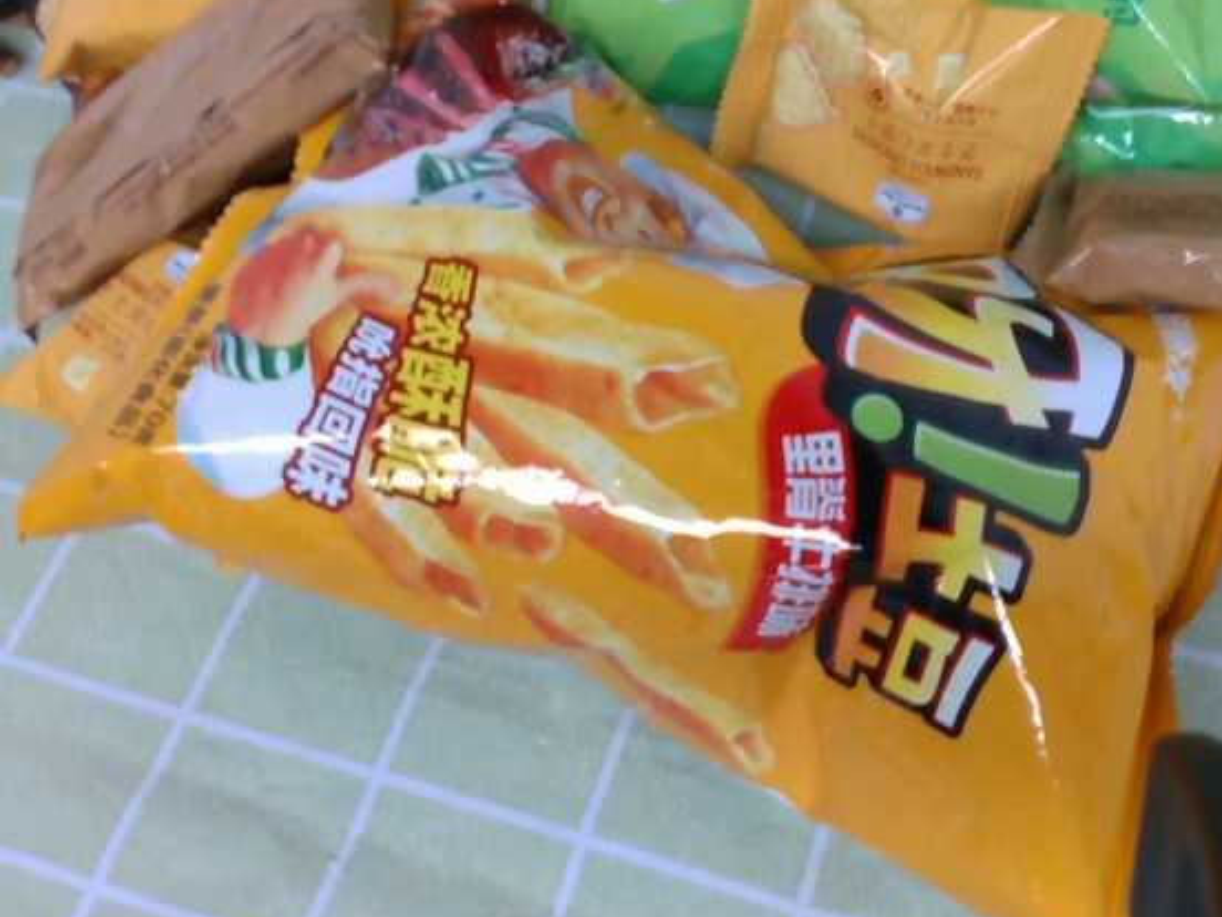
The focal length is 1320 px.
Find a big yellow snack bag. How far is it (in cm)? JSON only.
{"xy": [643, 444], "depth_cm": 23.9}
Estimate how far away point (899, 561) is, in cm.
24.0
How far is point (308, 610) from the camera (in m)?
0.329
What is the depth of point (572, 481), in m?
0.237
